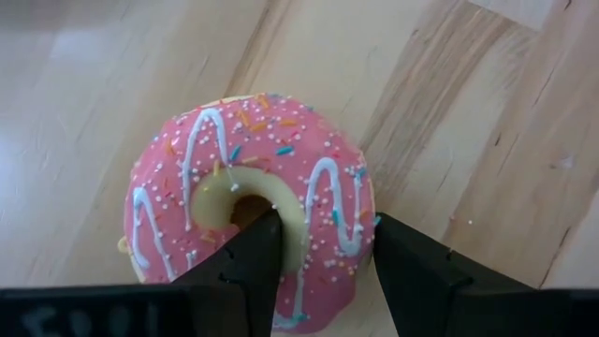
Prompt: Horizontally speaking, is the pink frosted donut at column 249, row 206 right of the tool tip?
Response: no

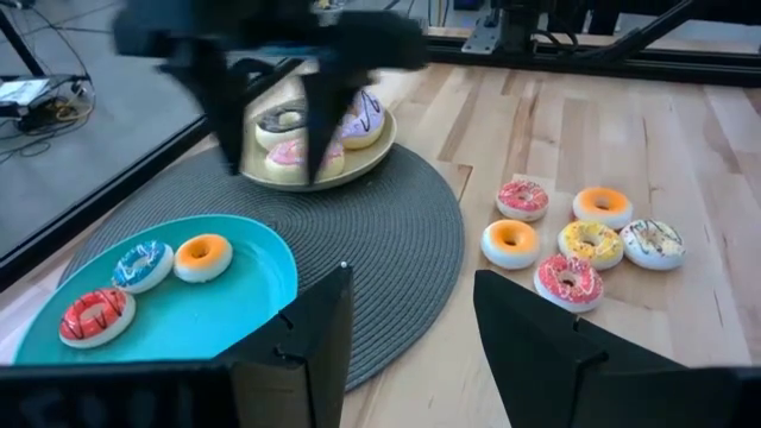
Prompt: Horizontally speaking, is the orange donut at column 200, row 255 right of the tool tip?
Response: no

